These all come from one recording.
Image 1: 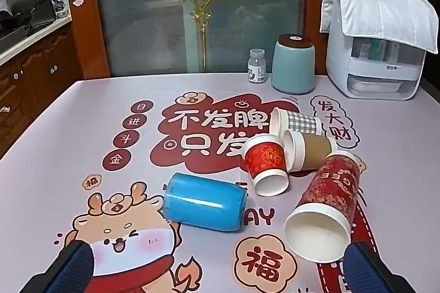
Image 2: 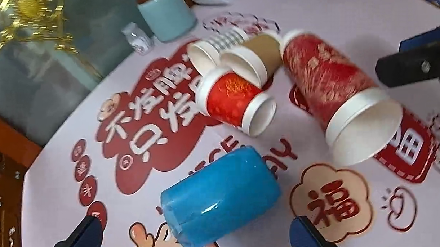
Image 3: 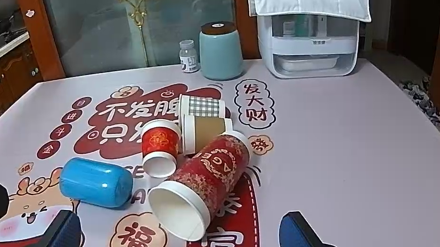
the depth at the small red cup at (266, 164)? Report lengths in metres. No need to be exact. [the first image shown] Around 0.44 m.
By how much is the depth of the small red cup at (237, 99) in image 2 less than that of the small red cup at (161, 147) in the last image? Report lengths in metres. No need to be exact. 0.23 m.
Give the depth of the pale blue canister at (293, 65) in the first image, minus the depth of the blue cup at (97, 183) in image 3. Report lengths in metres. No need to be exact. 0.26 m.
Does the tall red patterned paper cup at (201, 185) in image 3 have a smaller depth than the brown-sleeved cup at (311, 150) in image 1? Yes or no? Yes.
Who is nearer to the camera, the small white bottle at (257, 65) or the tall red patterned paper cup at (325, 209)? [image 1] The tall red patterned paper cup.
